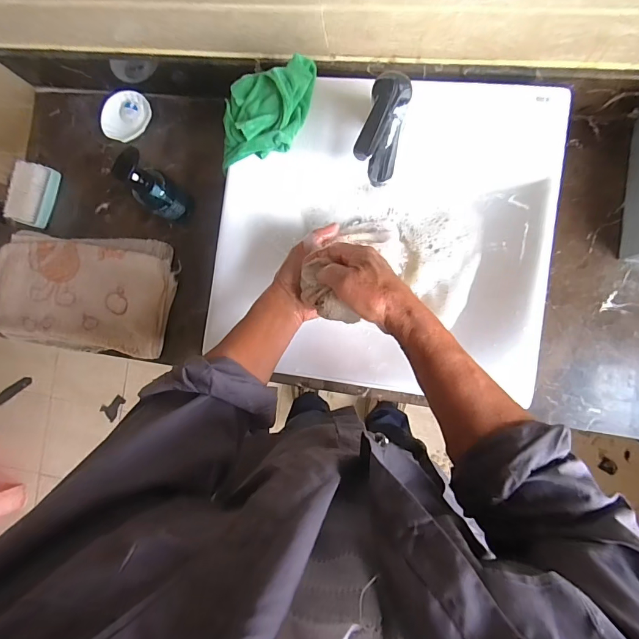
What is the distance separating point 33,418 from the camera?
5.918ft

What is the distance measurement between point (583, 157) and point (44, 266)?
1.03 metres

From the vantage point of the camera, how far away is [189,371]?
1.243 feet

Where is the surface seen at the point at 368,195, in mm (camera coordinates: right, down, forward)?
(79, -201, 633)

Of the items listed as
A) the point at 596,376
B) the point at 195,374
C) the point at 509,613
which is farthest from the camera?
the point at 596,376

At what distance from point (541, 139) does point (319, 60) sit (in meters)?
0.36

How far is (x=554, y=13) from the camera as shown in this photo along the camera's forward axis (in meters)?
0.49

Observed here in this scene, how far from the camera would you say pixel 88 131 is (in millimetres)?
843

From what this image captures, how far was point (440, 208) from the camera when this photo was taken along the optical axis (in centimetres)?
61.0

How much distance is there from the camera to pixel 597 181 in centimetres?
65.5

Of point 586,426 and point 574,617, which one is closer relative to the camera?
point 574,617

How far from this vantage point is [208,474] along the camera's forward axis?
13.79 inches

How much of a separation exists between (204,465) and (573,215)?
0.68 metres

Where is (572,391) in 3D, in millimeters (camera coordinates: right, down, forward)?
(414, 118, 642)

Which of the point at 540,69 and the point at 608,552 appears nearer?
the point at 608,552

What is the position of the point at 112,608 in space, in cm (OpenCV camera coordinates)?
(-9.1, 12.7, 17.2)

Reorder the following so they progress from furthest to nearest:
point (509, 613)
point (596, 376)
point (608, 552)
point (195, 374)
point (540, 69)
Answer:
point (596, 376) > point (540, 69) > point (195, 374) > point (608, 552) > point (509, 613)

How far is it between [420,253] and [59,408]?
1852 mm

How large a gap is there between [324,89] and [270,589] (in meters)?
0.64

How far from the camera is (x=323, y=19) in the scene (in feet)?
1.81

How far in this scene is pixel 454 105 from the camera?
0.58 m

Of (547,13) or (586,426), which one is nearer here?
(547,13)

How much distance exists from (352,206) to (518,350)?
1.084ft
